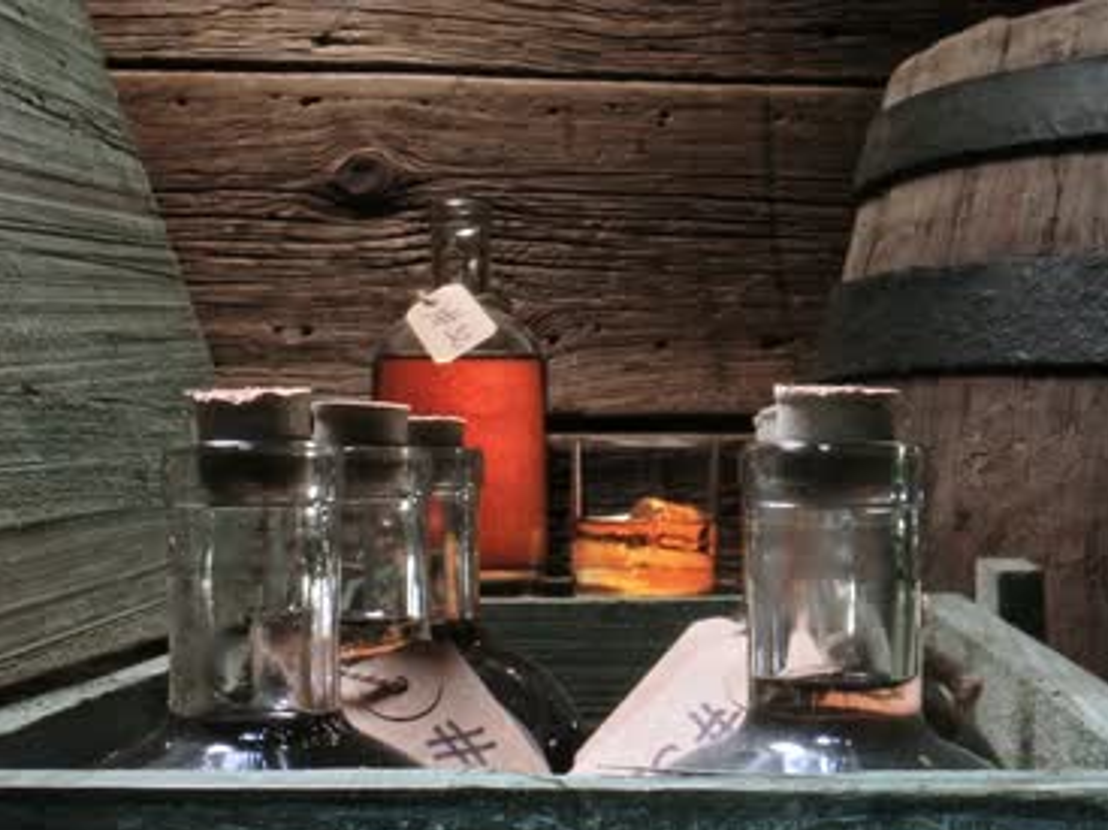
**Question:** the depth at the bottle with amber liquid at (481, 396)?
**Answer:** 1.45 m

**Question:** Tell me if the bottle with amber liquid at (481, 396) is wider than 0.04 m. (Y/N)
**Answer:** Y

**Question:** How long is the bottle with amber liquid at (481, 396) in reality?
**Answer:** 0.22 m

